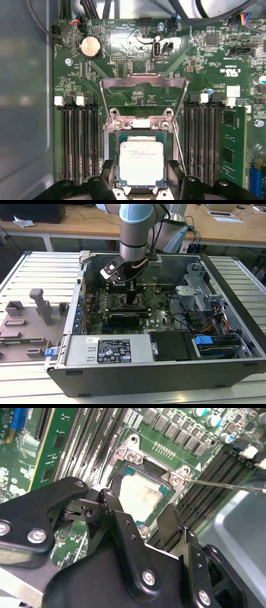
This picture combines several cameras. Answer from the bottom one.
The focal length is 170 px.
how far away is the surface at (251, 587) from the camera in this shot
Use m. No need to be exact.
0.12 metres, roughly.
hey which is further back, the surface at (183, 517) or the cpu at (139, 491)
The surface at (183, 517) is further away.
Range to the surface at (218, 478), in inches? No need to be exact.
Depth: 6 inches.
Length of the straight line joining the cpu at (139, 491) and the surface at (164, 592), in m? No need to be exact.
0.10 metres or so.
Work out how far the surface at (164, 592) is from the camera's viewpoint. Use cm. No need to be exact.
Depth: 7 centimetres.
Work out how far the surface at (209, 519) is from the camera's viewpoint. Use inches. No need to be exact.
Depth: 7 inches.
